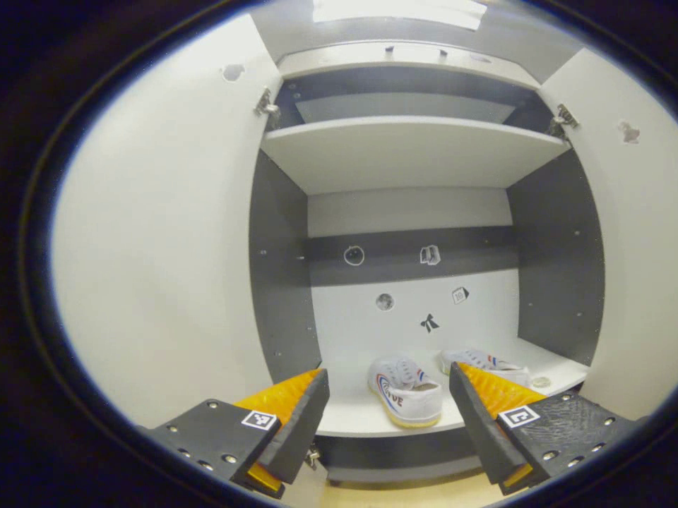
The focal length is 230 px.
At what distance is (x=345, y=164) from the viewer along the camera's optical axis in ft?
1.31

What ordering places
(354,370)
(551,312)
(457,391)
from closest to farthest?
(457,391) < (551,312) < (354,370)

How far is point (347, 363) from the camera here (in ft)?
1.64

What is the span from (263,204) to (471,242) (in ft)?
1.53

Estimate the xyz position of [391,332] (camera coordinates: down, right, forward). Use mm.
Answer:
(214, 119, 497)

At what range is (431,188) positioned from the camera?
0.51 meters

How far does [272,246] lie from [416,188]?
0.38 metres

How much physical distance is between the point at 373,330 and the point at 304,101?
61.3 cm

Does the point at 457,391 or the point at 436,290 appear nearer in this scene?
the point at 457,391

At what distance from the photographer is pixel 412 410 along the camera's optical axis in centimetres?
20.9

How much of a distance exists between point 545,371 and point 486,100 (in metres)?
0.66

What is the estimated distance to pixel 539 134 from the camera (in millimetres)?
217

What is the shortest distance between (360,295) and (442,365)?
26.5 centimetres

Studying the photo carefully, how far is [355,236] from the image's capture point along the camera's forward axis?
525mm

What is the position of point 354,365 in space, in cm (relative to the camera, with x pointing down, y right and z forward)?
(30.7, 2.8, 49.0)

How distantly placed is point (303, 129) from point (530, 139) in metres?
0.38

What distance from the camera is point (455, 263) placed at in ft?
1.59

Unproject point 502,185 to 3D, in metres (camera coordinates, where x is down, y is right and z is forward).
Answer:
(-0.210, 0.412, 0.446)

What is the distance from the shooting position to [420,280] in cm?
49.5

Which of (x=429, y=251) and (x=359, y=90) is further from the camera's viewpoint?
(x=429, y=251)

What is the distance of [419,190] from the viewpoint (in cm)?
51.0

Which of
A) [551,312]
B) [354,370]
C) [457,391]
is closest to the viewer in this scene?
[457,391]

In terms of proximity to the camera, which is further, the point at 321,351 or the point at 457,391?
the point at 321,351
